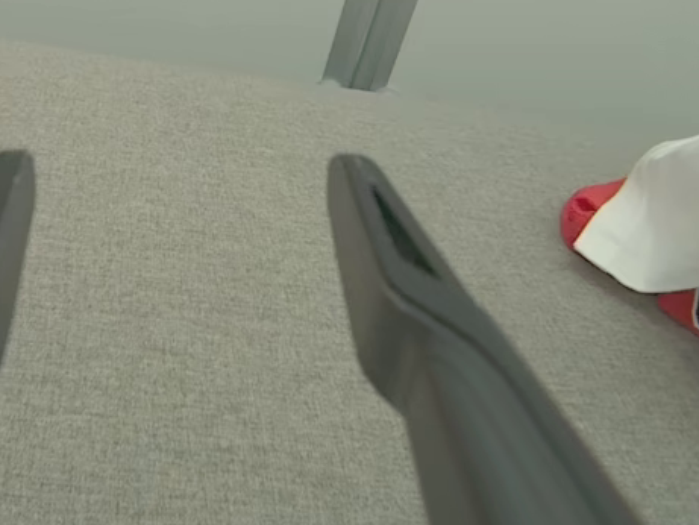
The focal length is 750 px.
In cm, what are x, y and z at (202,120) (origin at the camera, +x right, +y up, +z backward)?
(-7.9, 7.7, -39.9)

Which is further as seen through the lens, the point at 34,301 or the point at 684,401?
the point at 684,401

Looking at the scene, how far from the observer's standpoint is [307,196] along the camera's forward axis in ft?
1.197

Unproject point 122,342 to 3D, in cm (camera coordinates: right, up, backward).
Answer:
(-7.9, -2.9, -26.0)

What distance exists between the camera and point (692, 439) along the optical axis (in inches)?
12.52

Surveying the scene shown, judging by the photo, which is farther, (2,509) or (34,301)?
(34,301)

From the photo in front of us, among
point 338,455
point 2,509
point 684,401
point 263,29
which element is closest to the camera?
point 2,509

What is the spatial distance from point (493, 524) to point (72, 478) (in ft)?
0.596

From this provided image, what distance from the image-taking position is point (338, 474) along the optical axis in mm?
254

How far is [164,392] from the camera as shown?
252 mm

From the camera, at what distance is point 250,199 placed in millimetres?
349

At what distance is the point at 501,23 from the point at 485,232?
0.504 meters

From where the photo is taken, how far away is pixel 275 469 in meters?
0.246

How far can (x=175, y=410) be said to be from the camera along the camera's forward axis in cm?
24.8

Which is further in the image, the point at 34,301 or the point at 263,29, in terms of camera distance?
the point at 263,29

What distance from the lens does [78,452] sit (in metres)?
0.226

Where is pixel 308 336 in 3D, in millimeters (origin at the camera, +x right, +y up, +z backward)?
(-16, -27, -292)

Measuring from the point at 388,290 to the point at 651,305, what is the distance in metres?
0.316

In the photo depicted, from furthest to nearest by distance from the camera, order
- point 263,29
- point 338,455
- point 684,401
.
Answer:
point 263,29
point 684,401
point 338,455

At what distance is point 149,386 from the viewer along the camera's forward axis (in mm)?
251

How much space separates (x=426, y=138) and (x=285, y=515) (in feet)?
0.899

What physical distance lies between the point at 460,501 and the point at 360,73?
0.782 m

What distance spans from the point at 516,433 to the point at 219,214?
27.0 centimetres
